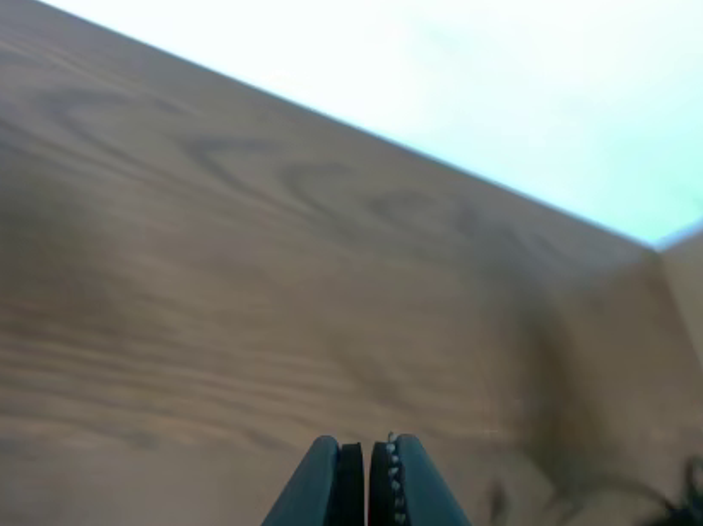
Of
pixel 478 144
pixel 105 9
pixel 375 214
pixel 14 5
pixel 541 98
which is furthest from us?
pixel 478 144

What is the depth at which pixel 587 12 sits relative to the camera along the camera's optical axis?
53.5cm

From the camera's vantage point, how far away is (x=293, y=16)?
1.630 ft

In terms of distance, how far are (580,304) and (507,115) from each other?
29.6 cm

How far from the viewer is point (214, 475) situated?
37.2 centimetres

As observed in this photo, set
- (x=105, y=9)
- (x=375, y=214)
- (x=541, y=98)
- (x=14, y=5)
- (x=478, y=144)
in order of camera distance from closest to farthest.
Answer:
(x=14, y=5) → (x=105, y=9) → (x=375, y=214) → (x=541, y=98) → (x=478, y=144)

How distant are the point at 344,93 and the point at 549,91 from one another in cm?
23.5

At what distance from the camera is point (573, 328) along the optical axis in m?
0.728

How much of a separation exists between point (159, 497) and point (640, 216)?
854 mm

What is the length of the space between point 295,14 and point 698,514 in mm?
528

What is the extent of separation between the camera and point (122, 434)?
350mm

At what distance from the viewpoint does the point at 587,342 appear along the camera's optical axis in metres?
0.734

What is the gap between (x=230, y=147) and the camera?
0.508 meters

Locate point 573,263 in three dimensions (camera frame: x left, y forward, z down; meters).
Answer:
(-0.328, 0.808, 0.001)

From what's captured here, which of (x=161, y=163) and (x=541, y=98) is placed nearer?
(x=161, y=163)

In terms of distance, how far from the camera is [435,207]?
2.161 ft

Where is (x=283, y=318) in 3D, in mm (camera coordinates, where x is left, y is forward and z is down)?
(56, 461, 46)

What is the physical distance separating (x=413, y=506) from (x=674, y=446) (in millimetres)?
847

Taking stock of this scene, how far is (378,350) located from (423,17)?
1.021 feet

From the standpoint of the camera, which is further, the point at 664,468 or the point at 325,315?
the point at 664,468

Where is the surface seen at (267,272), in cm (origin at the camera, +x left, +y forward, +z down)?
(7.0, 47.2, 0.8)

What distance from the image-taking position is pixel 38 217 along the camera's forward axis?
379 mm

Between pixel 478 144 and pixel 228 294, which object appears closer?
pixel 228 294
